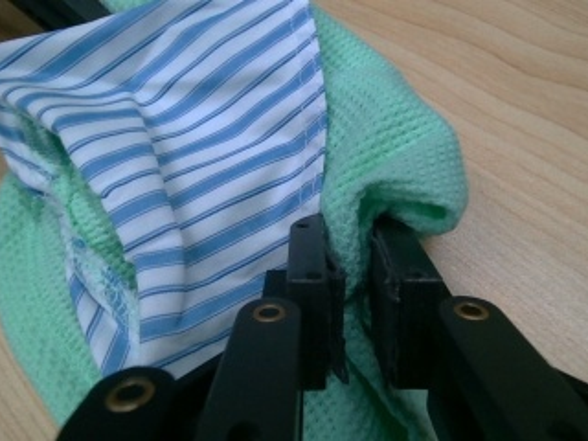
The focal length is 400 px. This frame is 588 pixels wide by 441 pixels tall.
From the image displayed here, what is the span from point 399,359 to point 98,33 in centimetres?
10.7

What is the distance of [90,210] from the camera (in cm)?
9.3

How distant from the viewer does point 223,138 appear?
0.359ft

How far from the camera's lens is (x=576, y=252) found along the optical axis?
0.11 metres

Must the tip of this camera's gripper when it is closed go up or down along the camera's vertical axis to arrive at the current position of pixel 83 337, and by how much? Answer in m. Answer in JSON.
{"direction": "down", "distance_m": 0.020}

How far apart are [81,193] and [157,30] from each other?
0.168 feet

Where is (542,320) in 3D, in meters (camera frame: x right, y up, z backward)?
(0.067, -0.027, -0.104)

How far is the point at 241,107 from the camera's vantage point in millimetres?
110

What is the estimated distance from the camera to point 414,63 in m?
0.15

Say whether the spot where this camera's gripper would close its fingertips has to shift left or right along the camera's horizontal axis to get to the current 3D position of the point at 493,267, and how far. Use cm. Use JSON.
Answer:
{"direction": "right", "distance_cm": 4.3}

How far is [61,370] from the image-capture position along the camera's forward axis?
0.297 feet

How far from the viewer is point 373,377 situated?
0.283 feet

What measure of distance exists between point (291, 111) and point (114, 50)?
0.165 ft

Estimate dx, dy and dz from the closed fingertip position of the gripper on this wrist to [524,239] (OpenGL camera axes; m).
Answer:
(0.053, 0.001, -0.002)

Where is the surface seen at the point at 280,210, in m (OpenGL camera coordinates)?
(-0.003, 0.002, -0.099)

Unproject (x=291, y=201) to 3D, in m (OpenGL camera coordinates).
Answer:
(-0.001, 0.005, -0.099)

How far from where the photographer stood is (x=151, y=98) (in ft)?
0.38

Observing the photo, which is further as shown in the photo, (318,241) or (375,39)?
(375,39)

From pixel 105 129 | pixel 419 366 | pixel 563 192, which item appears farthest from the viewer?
pixel 563 192

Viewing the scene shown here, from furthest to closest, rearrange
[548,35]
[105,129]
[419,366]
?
[548,35]
[105,129]
[419,366]

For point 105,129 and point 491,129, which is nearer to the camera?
point 105,129

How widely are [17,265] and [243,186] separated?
64mm

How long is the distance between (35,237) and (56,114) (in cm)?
3.6

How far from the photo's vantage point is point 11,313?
0.11 metres

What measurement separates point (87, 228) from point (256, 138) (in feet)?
0.15

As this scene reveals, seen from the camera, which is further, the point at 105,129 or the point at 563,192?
the point at 563,192

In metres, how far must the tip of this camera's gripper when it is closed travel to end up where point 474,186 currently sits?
0.05
